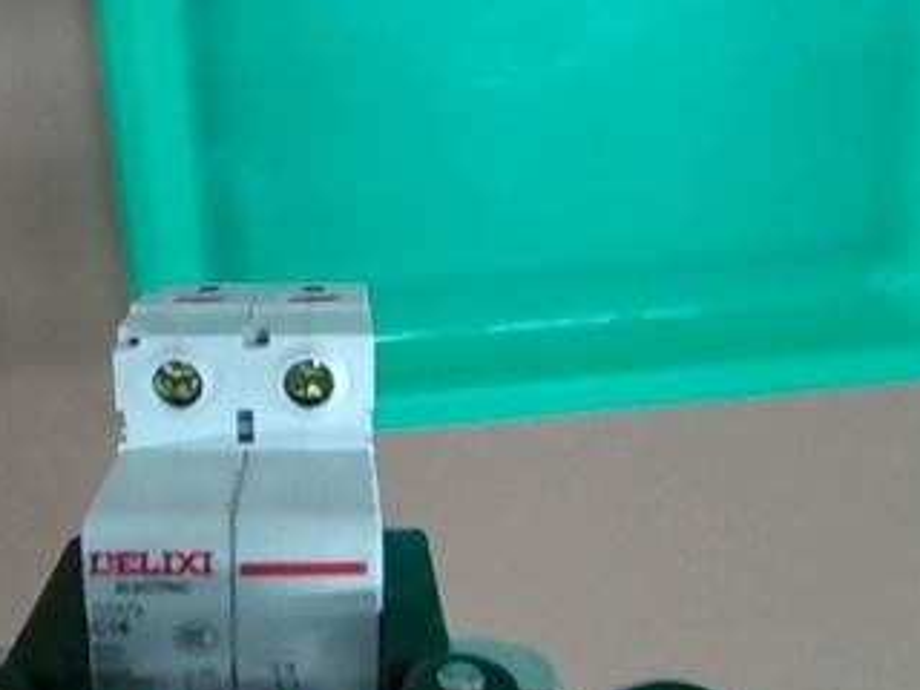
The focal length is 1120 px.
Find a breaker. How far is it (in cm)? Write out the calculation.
Position in the image: (231, 541)
Opposite edges: (84, 562), (380, 548)
Span in pixels = sqrt((380 - 84)^2 + (562 - 548)^2) = 296 px
Real span: about 3.5 cm
Distance from the camera = focal length * real span / span in pixels = 1120 * 3.5 / 296 = 13.2 cm
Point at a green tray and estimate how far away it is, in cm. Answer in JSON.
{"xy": [587, 10], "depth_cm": 40.9}
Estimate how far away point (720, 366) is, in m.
0.424
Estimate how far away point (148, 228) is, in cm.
39.7
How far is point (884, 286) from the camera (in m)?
0.446
